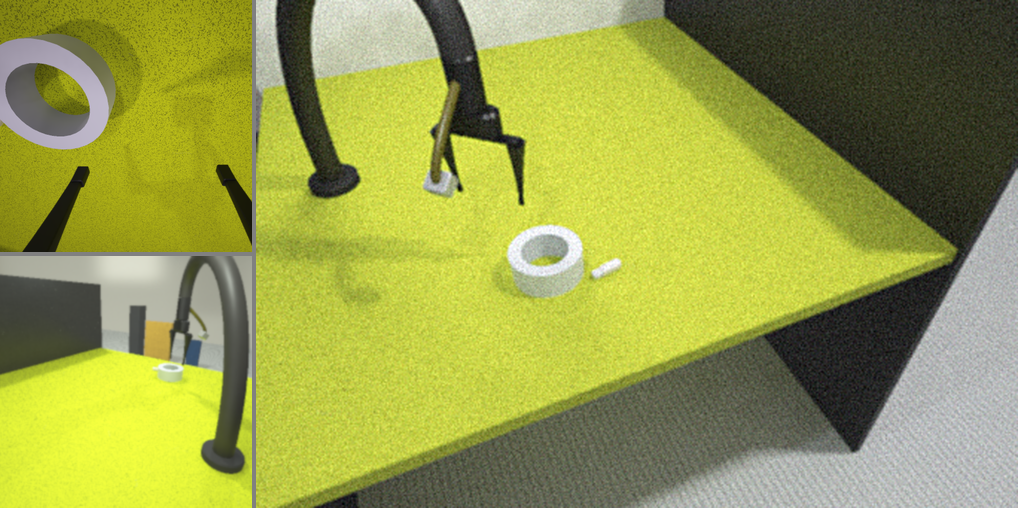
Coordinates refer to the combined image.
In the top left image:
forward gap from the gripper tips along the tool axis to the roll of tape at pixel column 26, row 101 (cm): 7.7
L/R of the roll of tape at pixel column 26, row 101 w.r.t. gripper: left
